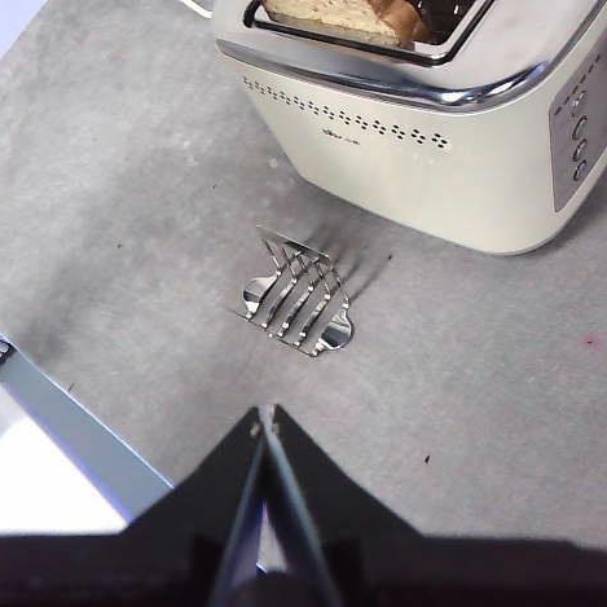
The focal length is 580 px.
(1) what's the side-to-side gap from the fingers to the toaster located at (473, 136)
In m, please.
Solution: 0.109 m right
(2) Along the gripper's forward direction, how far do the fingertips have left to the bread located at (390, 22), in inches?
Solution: 9.9 in
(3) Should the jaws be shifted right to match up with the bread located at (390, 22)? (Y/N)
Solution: Y
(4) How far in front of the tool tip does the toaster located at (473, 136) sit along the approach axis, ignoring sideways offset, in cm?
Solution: 21.8 cm
